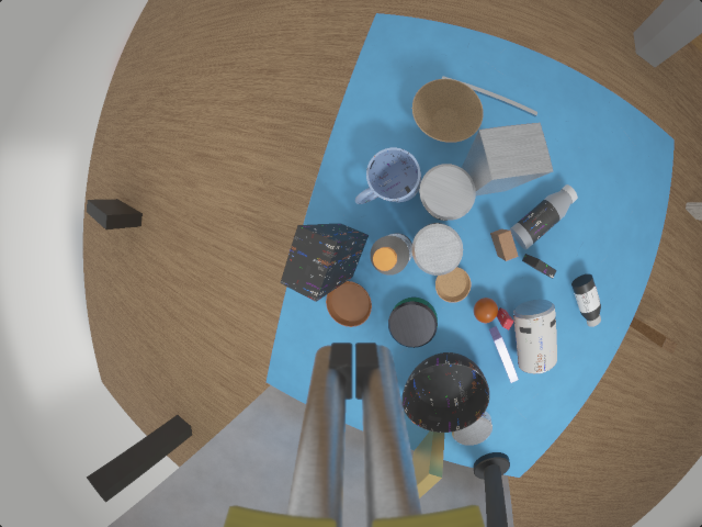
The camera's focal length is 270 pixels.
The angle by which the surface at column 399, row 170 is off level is 0°.
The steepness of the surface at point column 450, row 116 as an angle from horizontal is 0°.
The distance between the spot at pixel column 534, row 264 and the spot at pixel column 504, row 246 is 0.057 m.
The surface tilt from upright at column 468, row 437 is 90°.
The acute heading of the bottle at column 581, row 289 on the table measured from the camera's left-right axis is 58°.
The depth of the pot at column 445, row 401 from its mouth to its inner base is 0.063 m.
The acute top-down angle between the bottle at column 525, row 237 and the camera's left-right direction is 40°.
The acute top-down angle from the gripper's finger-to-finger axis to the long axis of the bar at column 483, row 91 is 20°.
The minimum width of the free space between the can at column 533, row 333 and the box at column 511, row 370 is 0.009 m.
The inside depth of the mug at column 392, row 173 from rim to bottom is 0.077 m.
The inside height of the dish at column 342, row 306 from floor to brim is 0.012 m.
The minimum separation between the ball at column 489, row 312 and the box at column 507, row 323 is 0.007 m.
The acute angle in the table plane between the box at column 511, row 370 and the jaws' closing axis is 59°.
